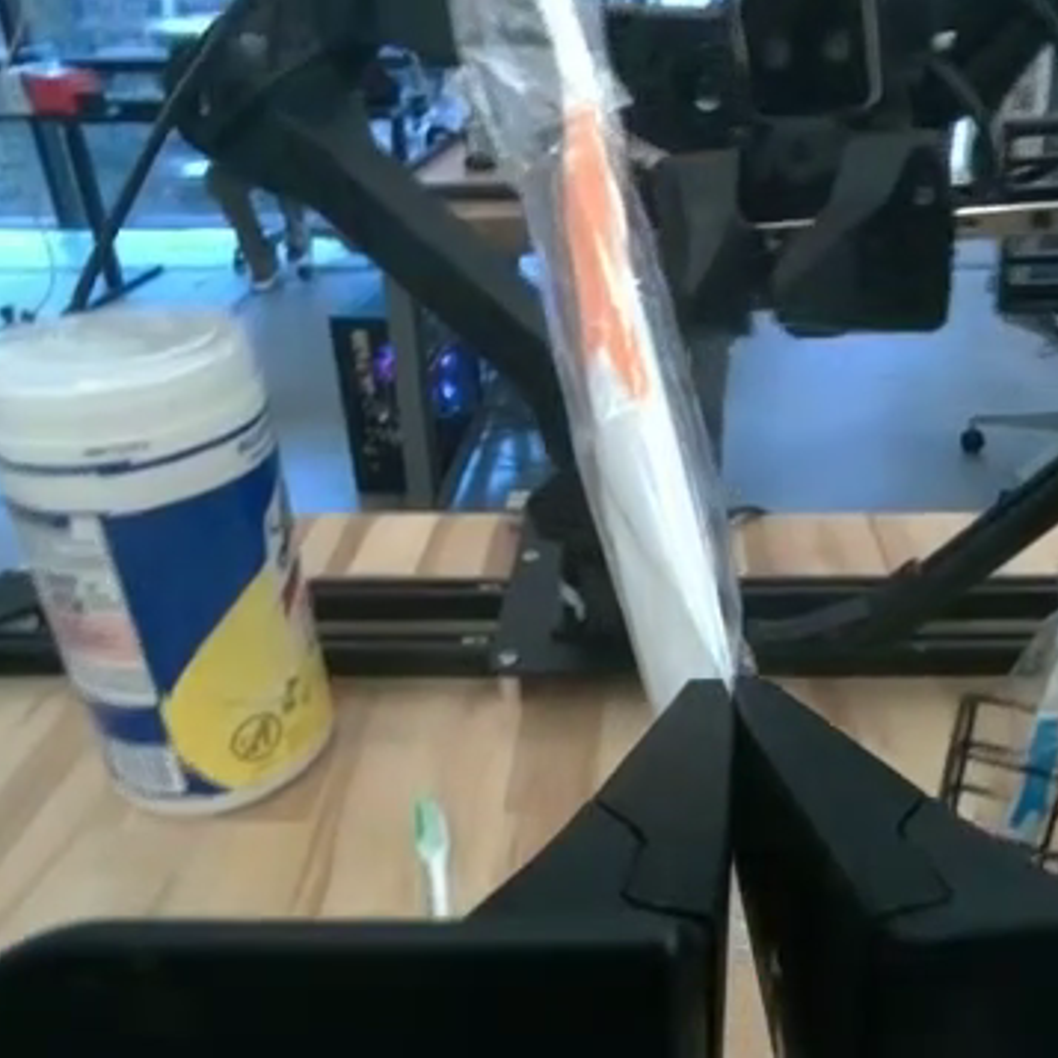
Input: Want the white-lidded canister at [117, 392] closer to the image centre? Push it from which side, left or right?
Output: left
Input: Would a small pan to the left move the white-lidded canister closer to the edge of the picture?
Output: no
